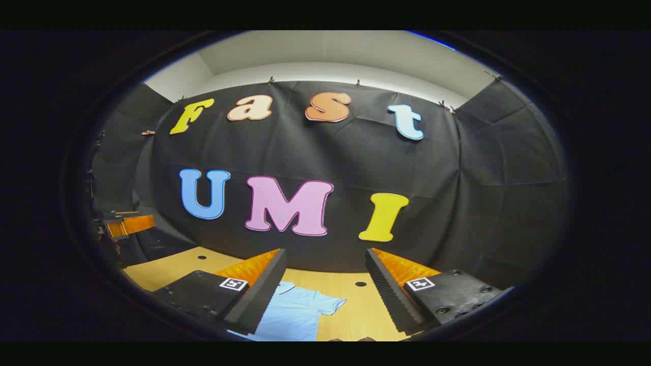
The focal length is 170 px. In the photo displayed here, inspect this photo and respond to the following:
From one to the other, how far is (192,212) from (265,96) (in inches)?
29.93

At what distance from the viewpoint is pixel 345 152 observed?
2.166 ft

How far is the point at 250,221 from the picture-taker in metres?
0.680

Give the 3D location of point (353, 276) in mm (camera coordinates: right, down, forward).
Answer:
(140, 525, 715)

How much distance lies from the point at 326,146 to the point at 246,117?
449mm

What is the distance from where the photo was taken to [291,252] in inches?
27.93

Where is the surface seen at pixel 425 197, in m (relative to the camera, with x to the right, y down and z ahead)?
(0.476, 0.056, 0.672)

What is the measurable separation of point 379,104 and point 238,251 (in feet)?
3.520

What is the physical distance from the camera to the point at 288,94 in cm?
66.7

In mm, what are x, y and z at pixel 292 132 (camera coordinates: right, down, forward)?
(-148, -271, 660)

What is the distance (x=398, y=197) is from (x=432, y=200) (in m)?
0.192

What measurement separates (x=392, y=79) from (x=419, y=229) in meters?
0.980

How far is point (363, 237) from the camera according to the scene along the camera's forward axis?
0.693 m

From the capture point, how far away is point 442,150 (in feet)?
2.146

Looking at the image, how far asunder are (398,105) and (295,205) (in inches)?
28.70

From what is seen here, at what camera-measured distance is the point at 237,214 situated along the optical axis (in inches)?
26.35

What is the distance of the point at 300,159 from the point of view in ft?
2.197

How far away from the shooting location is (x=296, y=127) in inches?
26.09
